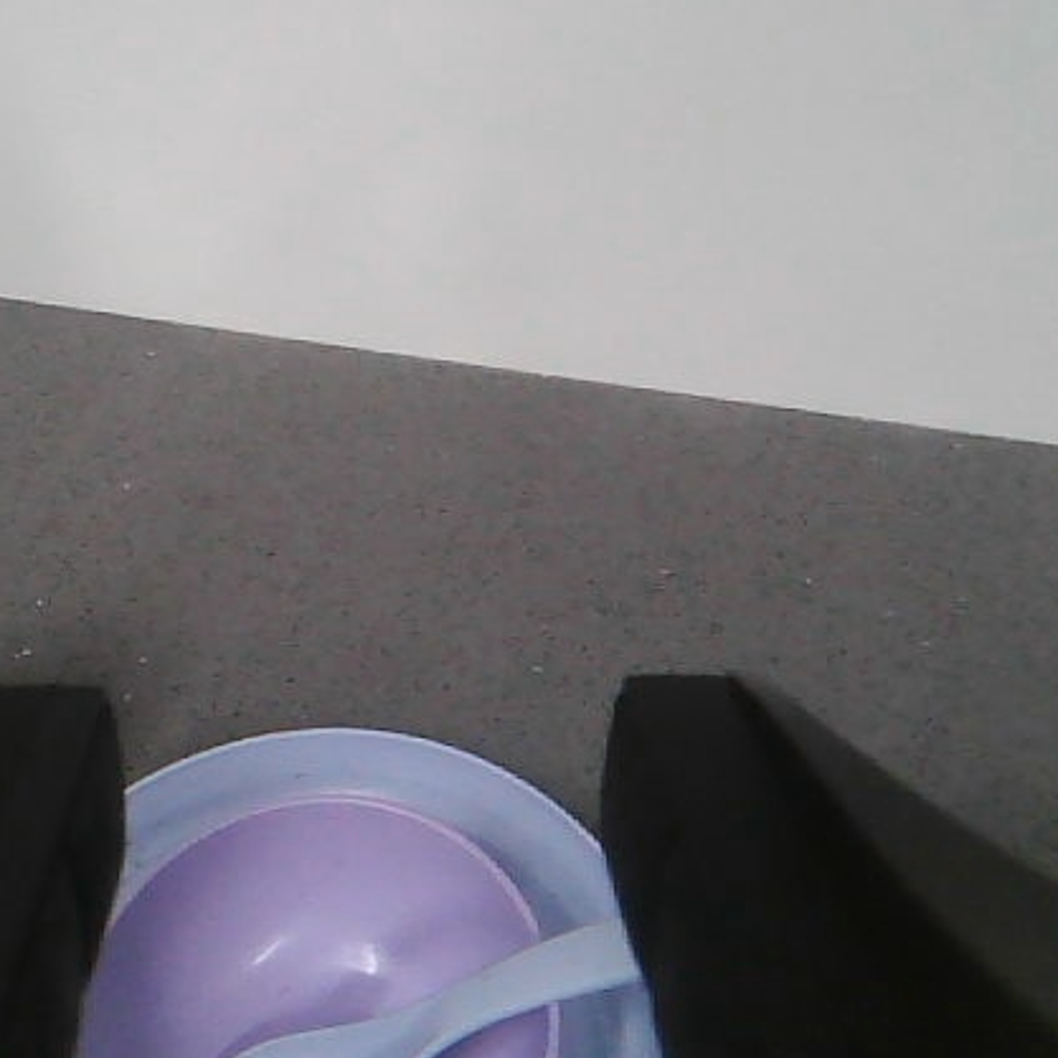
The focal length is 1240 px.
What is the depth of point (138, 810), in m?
0.45
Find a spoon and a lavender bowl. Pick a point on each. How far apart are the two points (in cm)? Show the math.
Spoon: at (391, 1046), depth ≈ 35.5 cm
Lavender bowl: at (323, 912), depth ≈ 40.0 cm
Offset across the image ≈ 2.9 cm
Depth offset = 40.0 − 35.5 = 4.5 cm
Straight-line distance = √(offset across the image² + depth offset²) = √(2.9² + 4.5²) = 5.4 cm
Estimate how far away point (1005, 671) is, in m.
0.49
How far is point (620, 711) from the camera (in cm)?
11.2
